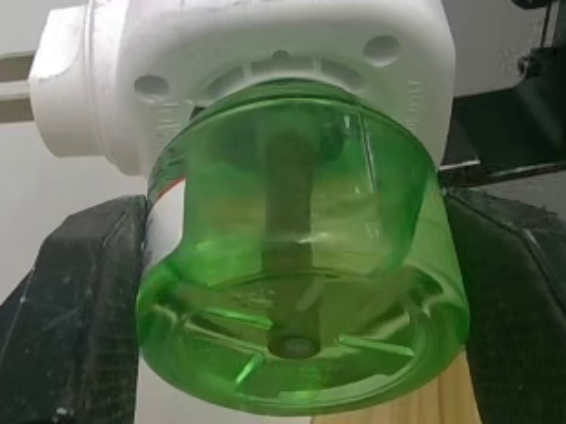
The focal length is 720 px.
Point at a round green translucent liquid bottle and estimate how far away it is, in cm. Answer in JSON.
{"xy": [303, 290], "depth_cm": 7.9}
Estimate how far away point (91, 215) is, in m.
0.086
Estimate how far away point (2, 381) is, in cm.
6.3
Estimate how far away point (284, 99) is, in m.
0.086
